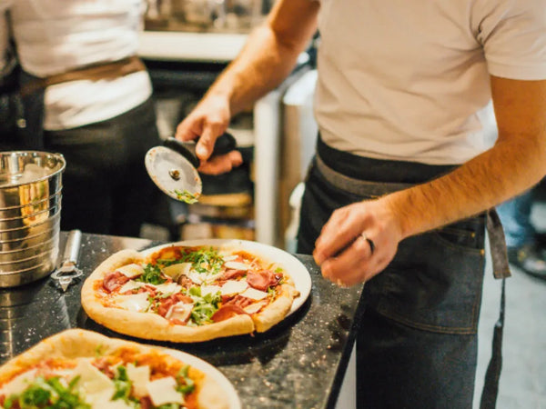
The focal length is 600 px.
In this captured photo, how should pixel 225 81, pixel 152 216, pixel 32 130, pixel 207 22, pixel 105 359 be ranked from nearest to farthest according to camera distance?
1. pixel 105 359
2. pixel 225 81
3. pixel 32 130
4. pixel 152 216
5. pixel 207 22

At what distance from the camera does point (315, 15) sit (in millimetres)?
1645

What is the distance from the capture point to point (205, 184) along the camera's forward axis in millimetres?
2873

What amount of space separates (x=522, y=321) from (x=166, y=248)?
203cm

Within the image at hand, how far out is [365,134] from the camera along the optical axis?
4.48 feet

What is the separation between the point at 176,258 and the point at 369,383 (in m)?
0.53

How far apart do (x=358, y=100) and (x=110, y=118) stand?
0.91 metres

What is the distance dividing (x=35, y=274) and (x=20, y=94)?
924 millimetres

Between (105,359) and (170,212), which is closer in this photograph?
(105,359)

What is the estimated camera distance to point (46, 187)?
1.08 meters

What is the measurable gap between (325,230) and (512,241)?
2541 mm

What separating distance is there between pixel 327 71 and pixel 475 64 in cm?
36

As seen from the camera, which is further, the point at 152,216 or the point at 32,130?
the point at 152,216

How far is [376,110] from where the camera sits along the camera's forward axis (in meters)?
1.33

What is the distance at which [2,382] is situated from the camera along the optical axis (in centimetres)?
81

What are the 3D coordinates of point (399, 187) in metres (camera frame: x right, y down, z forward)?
(0.28, -0.04, 1.32)

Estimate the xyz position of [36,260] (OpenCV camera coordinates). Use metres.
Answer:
(-0.43, 0.10, 1.10)

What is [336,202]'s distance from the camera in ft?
4.71

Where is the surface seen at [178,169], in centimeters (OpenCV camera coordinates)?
(-19, -7, 120)

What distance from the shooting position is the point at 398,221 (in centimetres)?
102

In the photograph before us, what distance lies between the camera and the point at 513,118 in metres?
1.11

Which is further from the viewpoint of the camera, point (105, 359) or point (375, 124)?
point (375, 124)

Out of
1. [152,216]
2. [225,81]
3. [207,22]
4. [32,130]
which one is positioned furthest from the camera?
[207,22]
